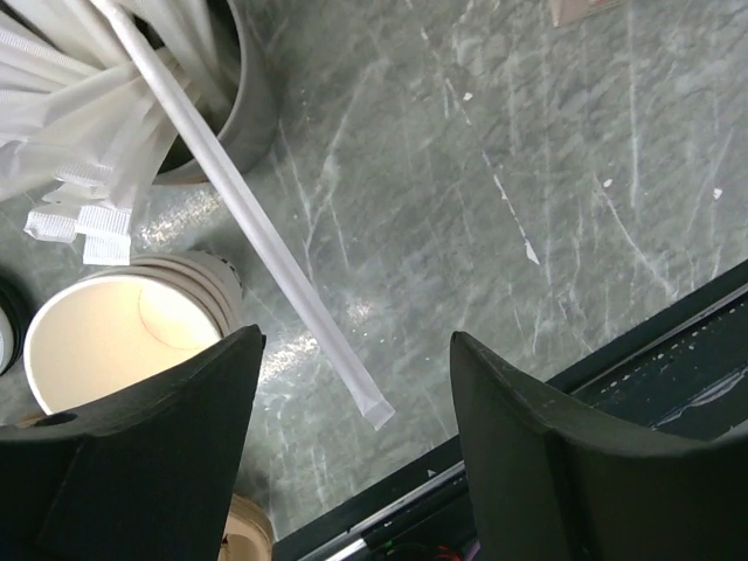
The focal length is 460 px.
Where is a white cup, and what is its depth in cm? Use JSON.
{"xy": [99, 357], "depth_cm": 23.3}
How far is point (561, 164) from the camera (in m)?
0.38
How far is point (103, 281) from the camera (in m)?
0.20
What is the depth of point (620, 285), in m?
0.41
